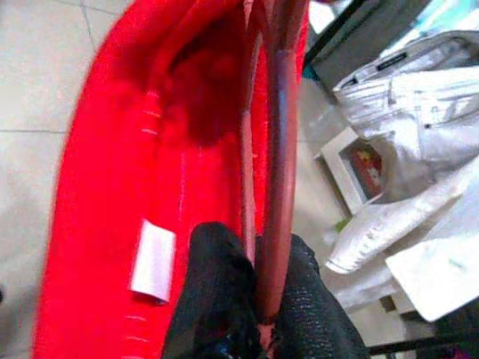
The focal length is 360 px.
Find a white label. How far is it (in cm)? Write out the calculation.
Position in the image: (156, 248)
Opposite edges: (149, 294), (161, 228)
Apparent size = sqrt((161 - 149)**2 + (294 - 228)**2) = 67 px
Actual size ~ 3.0 cm
Depth = focal length * actual size / apparent size = 360 * 3.0 / 67 = 16.1 cm
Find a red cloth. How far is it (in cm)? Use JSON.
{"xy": [152, 151], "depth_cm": 16.8}
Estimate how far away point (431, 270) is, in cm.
54.7
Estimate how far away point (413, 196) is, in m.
0.65
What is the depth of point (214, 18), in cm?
15.5
